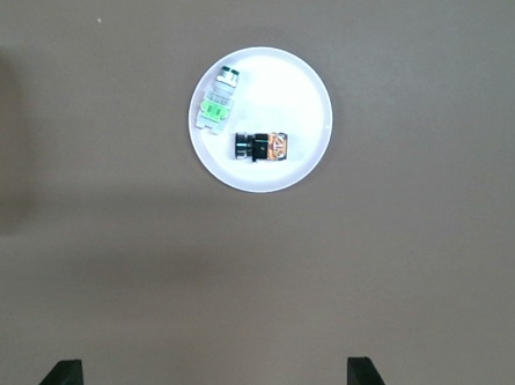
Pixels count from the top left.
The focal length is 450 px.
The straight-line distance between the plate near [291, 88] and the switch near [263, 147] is 8 cm.
